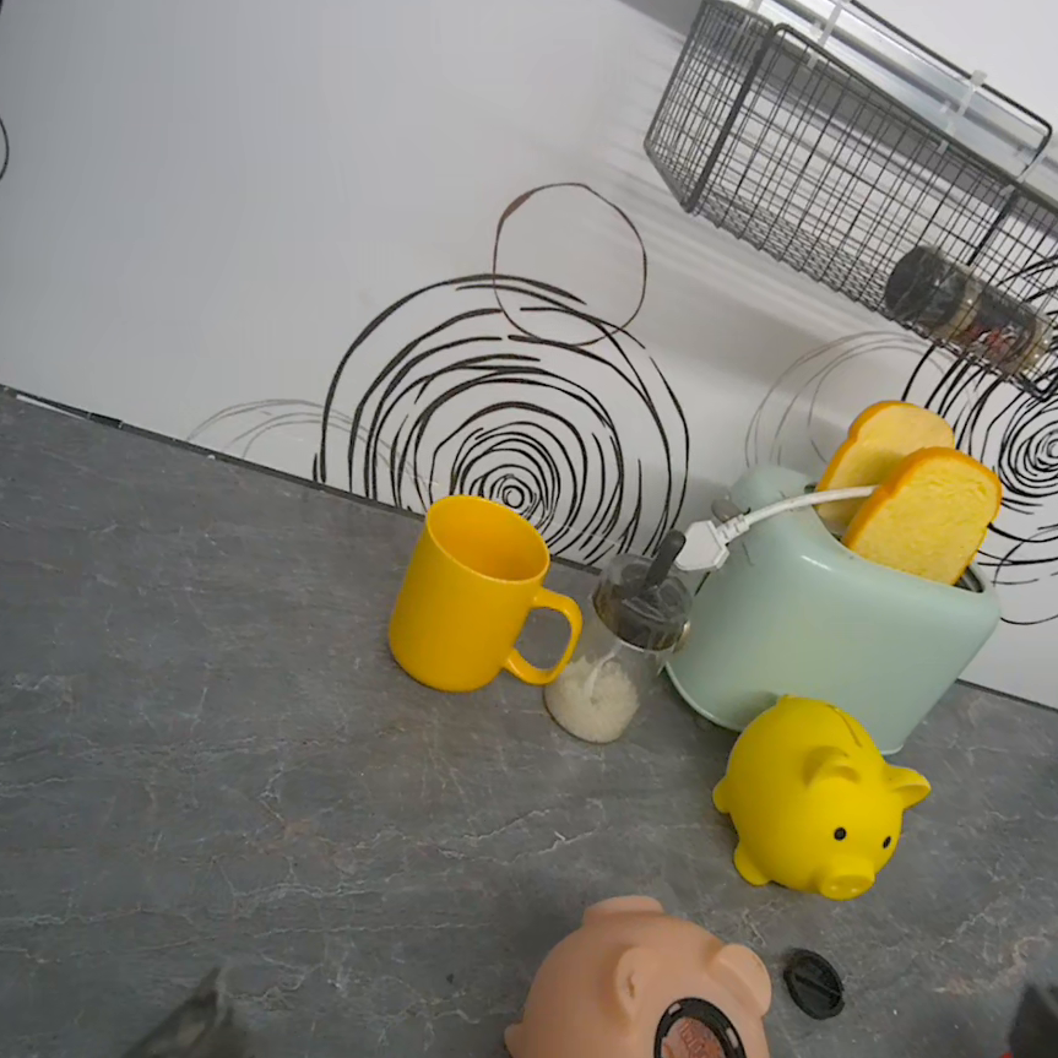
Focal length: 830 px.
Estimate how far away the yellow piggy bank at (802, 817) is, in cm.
48.9
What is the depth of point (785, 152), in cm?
54.7
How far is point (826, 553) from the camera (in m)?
0.55
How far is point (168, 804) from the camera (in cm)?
40.5
